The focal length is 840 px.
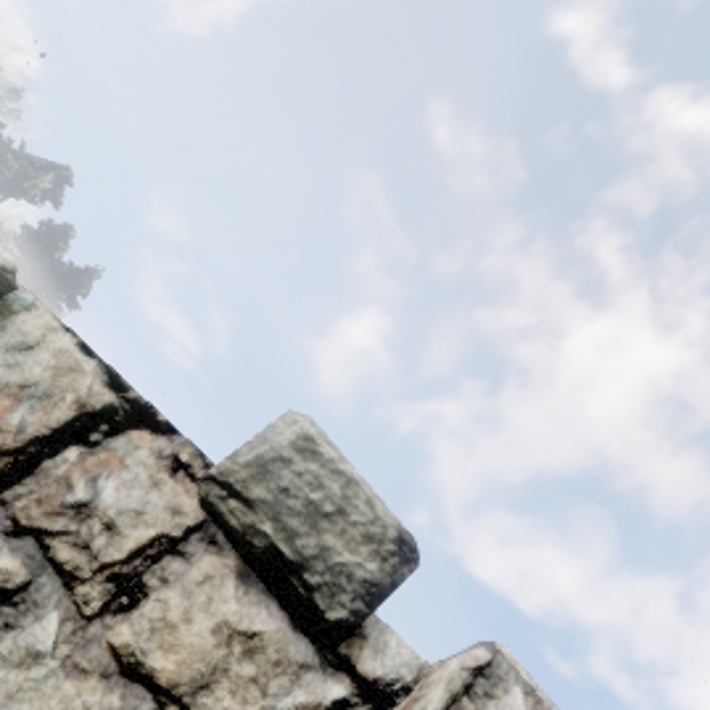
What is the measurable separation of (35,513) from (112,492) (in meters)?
0.21

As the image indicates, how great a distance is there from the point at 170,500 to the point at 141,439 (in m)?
0.22

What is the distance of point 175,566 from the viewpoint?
2538 mm

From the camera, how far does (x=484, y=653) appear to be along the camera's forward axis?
2230mm

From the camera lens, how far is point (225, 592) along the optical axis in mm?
2533

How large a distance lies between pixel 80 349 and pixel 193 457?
499mm

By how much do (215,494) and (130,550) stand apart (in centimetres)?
28

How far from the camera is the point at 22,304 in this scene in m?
2.82

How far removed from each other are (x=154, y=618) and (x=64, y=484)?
48 cm

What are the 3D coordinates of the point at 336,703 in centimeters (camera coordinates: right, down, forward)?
(-4, 102, 245)

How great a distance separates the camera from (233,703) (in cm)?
239

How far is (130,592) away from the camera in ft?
8.13

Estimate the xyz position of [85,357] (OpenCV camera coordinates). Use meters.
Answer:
(-0.83, 0.02, 2.79)

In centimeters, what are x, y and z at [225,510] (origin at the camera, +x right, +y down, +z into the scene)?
(-38, 48, 260)

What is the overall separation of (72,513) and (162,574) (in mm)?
312

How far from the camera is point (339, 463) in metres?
2.75

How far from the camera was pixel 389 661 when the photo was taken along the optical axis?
2.54 metres

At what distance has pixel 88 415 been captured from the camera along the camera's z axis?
2.70m
